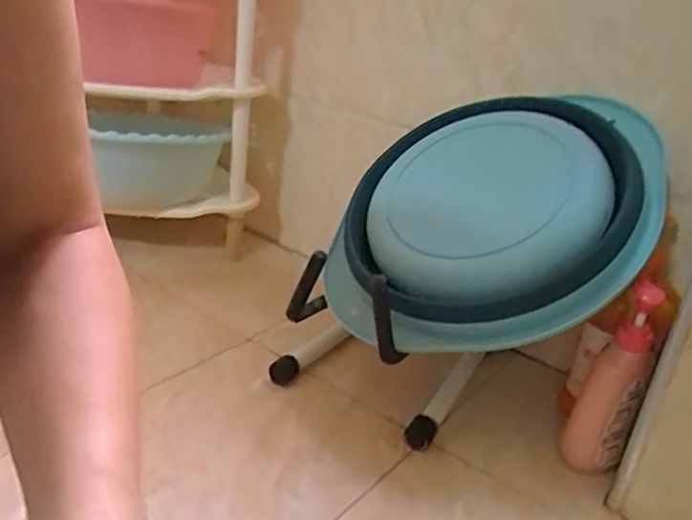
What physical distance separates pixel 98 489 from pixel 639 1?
847 millimetres

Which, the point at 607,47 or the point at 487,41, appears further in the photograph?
the point at 487,41

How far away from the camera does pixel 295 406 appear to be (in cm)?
77.3

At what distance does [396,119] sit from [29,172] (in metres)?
0.73

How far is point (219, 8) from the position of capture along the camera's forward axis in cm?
95.5

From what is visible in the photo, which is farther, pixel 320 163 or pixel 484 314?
pixel 320 163

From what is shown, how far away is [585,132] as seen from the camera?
0.71m

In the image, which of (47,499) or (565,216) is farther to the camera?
(565,216)

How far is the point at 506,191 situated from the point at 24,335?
570mm

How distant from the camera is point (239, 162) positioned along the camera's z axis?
1.05 m

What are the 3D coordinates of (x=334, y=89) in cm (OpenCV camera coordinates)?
(-2.0, -28.2, 103.8)

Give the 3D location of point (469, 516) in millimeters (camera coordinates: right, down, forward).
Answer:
(126, 261, 638)

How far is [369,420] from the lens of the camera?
30.44 inches

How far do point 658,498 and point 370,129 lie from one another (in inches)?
25.43

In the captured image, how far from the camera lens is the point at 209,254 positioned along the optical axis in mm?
1103

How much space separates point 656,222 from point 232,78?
2.120 ft

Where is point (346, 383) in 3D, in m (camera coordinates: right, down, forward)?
(0.001, 0.163, 0.828)

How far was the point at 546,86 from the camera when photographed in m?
0.82

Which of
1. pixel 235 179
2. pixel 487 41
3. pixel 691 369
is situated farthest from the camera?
pixel 235 179

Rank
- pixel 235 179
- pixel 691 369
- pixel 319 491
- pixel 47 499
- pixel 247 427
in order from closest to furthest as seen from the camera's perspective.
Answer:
1. pixel 47 499
2. pixel 691 369
3. pixel 319 491
4. pixel 247 427
5. pixel 235 179

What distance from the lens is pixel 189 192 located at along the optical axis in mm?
1107

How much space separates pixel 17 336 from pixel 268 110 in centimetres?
87.6

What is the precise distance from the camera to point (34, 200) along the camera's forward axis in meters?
0.29
